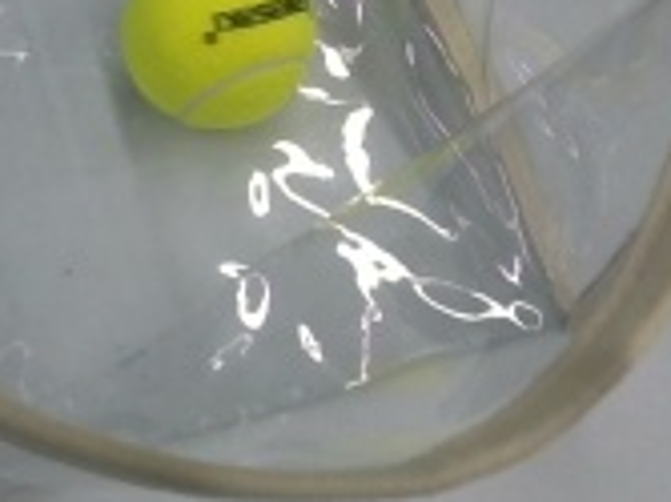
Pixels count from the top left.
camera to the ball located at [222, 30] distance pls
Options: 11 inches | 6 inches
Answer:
11 inches
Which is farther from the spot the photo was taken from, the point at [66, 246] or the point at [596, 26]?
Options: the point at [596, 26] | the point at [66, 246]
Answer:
the point at [596, 26]
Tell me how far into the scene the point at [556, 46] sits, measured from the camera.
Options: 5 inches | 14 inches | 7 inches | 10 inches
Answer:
14 inches
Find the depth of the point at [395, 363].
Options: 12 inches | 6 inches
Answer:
12 inches
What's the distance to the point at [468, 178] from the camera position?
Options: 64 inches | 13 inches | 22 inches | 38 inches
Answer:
13 inches
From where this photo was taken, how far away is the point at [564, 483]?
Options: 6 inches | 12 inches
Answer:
12 inches
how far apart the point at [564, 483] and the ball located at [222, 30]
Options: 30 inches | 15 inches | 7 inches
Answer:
7 inches
